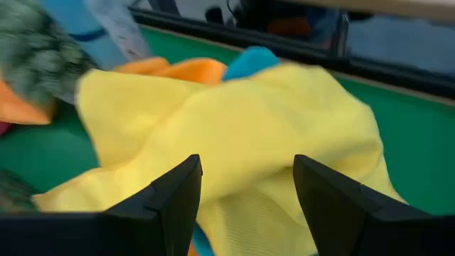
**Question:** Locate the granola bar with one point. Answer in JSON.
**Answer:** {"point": null}

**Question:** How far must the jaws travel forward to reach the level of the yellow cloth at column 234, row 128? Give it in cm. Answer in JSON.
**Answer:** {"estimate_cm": 5.9}

